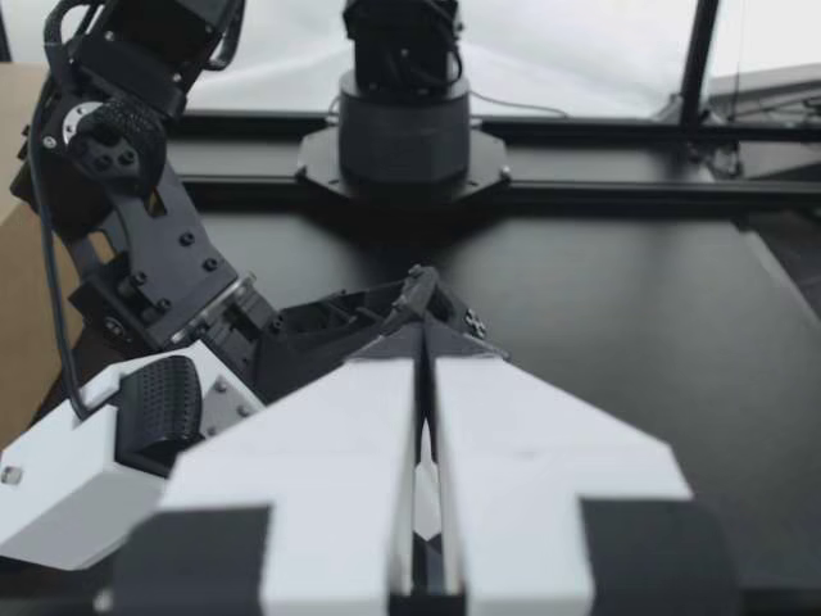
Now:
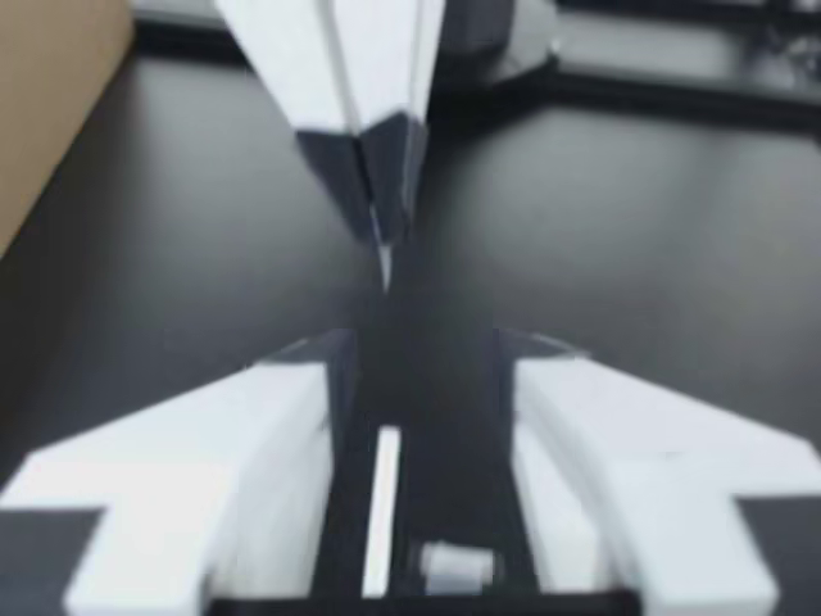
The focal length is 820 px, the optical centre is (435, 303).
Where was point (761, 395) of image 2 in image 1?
[709, 413]
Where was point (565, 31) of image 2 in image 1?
[512, 158]
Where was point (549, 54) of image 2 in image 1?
[502, 174]
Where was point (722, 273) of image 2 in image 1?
[668, 327]
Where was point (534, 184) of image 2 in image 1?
[503, 275]
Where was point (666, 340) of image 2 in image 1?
[625, 380]
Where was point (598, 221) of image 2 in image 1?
[559, 298]
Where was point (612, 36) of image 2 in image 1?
[558, 161]
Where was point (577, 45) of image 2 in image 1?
[529, 170]
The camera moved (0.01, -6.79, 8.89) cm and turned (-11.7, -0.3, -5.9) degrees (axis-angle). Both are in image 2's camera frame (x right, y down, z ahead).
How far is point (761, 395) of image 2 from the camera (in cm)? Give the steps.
In image 1: (709, 413)
Lens distortion: small
With the camera's turn undone = (709, 413) rotated by (11.7, 0.3, 5.9) degrees = (707, 273)
Disparity in y = 273 − 395 = -122 px
Pixels from centre = 273 − 303 = -30 px
Depth = (focal length × move down − pixels from centre × move ahead) / disparity = (820 × (-6.79) − (-30) × 8.89) / (-122) = (-5567.8 − (-266.7)) / (-122) = -5301.1 / (-122) = 43.5 cm
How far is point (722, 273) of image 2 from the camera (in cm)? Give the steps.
In image 1: (668, 327)
Lens distortion: small
With the camera's turn undone = (668, 327) rotated by (11.7, 0.3, 5.9) degrees = (680, 183)
Disparity in y = 183 − 273 = -90 px
Pixels from centre = 183 − 303 = -120 px
Depth = (focal length × move down − pixels from centre × move ahead) / disparity = (820 × (-6.79) − (-120) × 8.89) / (-90) = (-5567.8 − (-1066.8)) / (-90) = -4501 / (-90) = 50.0 cm
